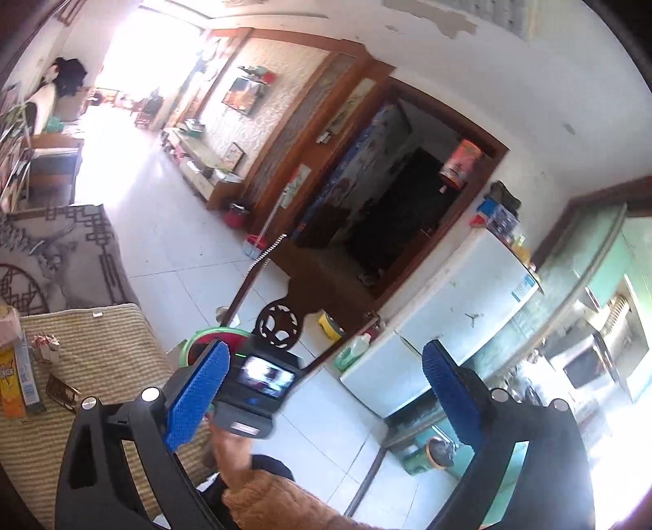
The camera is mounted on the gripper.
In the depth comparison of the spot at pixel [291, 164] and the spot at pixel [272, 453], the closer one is the spot at pixel [272, 453].
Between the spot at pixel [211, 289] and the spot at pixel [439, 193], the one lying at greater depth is the spot at pixel [439, 193].
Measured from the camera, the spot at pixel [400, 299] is 6.7 feet away.
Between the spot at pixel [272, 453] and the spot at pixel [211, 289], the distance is 3.9 feet.
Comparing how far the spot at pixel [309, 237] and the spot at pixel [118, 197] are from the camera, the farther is the spot at pixel [309, 237].
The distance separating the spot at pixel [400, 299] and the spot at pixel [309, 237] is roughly 4.7 feet.
